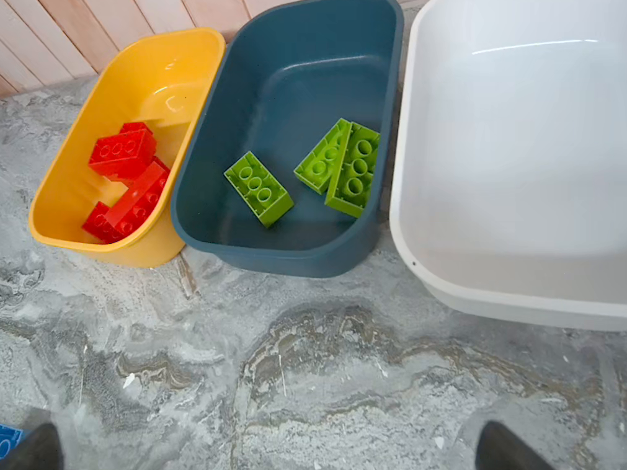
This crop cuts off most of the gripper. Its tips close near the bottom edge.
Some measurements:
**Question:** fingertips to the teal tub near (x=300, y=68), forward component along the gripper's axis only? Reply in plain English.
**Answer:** Approximately 39.9 cm.

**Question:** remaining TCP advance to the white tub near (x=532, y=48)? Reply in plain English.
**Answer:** That'd be 30.5 cm.

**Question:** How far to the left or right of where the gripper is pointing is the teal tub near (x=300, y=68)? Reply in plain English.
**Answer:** Roughly 2.6 cm right for the teal tub near (x=300, y=68).

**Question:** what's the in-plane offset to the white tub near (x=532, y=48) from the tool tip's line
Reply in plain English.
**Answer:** It needs 21.4 cm right and 4.6 cm up.

